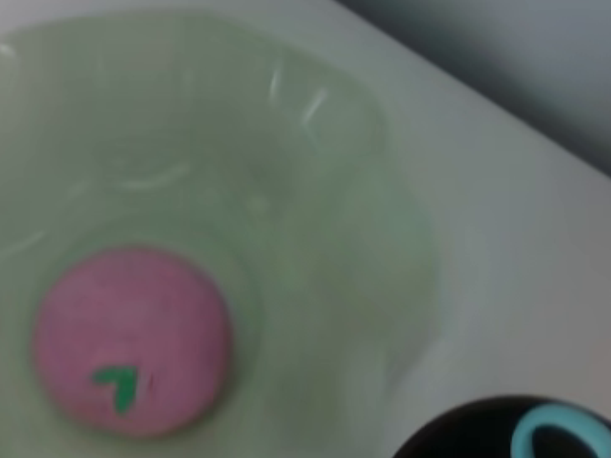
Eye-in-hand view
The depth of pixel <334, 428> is 365 mm.
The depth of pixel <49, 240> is 408 mm.
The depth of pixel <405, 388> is 377 mm.
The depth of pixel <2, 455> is 369 mm.
